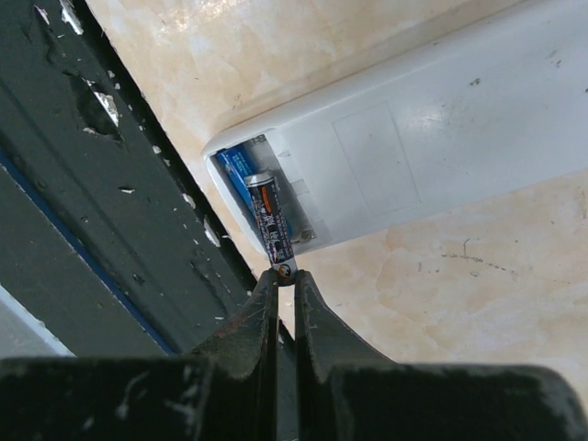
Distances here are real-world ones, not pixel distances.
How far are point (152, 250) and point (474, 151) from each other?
0.456 ft

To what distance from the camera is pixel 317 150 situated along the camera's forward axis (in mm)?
130

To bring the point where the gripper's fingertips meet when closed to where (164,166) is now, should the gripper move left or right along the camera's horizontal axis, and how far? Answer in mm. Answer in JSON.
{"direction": "left", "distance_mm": 50}

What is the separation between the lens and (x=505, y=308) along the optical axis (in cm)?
17.9

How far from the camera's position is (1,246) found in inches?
7.19

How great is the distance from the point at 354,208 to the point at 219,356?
0.266 feet

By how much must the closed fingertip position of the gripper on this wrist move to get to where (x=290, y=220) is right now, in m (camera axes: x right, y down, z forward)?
(0.000, -0.021, 0.001)

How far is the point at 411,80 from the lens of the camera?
4.48 inches

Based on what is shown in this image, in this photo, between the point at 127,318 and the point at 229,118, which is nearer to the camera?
the point at 229,118

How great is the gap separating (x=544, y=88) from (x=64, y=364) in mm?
129

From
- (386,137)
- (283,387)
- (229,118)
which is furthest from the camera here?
(229,118)

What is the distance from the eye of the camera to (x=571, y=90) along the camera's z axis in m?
0.110

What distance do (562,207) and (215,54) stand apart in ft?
0.458

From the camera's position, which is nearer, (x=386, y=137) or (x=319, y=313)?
(x=319, y=313)

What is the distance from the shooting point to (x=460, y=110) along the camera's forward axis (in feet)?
0.382

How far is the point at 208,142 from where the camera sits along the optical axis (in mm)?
140

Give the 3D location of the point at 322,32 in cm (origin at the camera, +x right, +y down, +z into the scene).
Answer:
(0.9, -6.0, 12.7)

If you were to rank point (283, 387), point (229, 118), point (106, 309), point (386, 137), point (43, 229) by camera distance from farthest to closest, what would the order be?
point (106, 309), point (43, 229), point (229, 118), point (386, 137), point (283, 387)

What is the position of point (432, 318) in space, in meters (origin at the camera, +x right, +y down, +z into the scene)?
(0.066, 0.047, 0.187)

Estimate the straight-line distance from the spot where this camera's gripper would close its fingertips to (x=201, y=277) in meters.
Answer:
0.058

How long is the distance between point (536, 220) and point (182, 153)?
14.1cm

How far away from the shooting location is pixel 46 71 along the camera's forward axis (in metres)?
0.142

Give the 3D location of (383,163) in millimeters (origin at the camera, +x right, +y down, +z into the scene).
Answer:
(29, -18, 129)

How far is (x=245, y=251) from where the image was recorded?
178mm

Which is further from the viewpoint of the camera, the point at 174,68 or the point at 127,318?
the point at 127,318

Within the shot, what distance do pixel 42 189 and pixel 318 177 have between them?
11.9cm

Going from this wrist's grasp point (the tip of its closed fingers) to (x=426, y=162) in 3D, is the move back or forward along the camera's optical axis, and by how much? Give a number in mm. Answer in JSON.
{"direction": "back", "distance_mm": 22}
